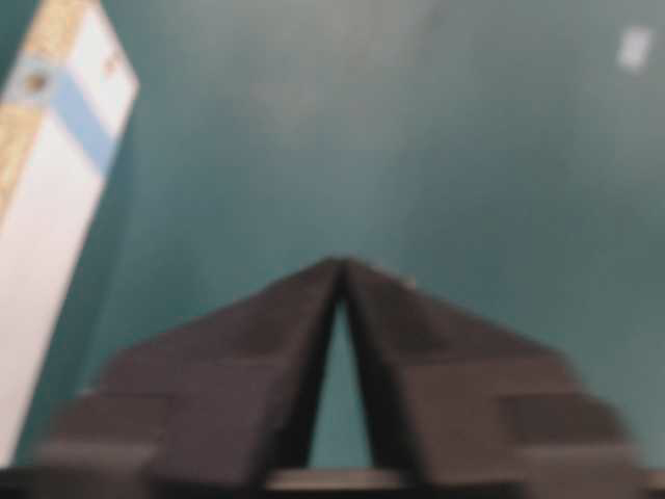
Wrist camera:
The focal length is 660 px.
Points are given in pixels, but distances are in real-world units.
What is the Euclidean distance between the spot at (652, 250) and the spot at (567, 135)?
5cm
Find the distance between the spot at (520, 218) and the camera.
25cm
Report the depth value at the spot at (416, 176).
25cm
